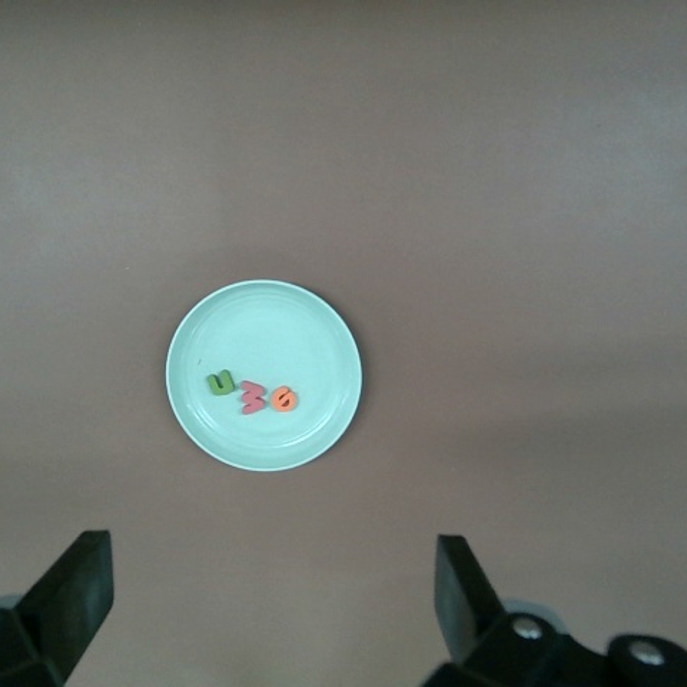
[request] Is the blue plate at 269,332 sitting left or right of the fingertips?
1: left
2: right
[reply] 1
[request] To aim straight at the blue plate at 269,332, how far up or down in the gripper's frame should the gripper travel?
1: down by 1in
2: up by 1in
[reply] 2
[request] Quick check: fingertips to the blue plate at 269,332, along the approach axis, how far?
1: 16in
2: 9in
[reply] 1
